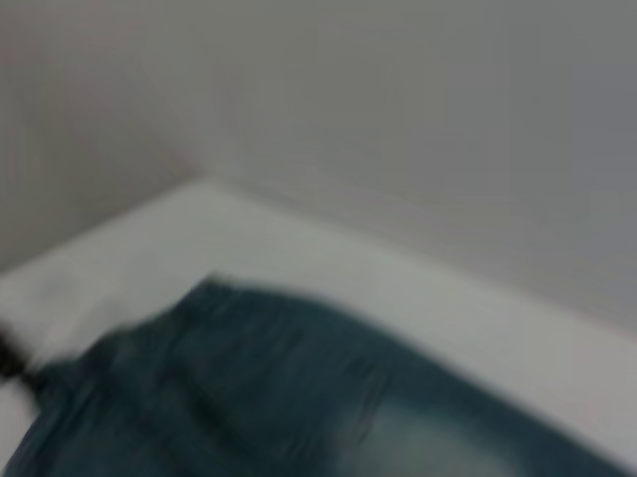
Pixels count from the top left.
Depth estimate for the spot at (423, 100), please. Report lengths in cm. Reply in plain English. Looking through the camera, the spot at (423, 100) is about 48.5 cm away.
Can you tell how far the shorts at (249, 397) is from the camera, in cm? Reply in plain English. The camera's distance to the shorts at (249, 397) comes out to 49.7 cm.
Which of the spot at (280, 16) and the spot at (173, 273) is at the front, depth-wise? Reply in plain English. Out of the spot at (280, 16) and the spot at (173, 273), closest to the camera is the spot at (280, 16).
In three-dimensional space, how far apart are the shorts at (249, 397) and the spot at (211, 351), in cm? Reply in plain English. Measured point to point, the shorts at (249, 397) and the spot at (211, 351) are 8.2 cm apart.
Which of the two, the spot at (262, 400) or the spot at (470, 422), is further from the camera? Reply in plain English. Of the spot at (262, 400) and the spot at (470, 422), the one farther from the camera is the spot at (262, 400).
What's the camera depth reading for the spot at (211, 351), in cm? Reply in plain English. The spot at (211, 351) has a depth from the camera of 56.2 cm.
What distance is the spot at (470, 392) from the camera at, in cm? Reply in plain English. In this image, the depth of the spot at (470, 392) is roughly 44.7 cm.
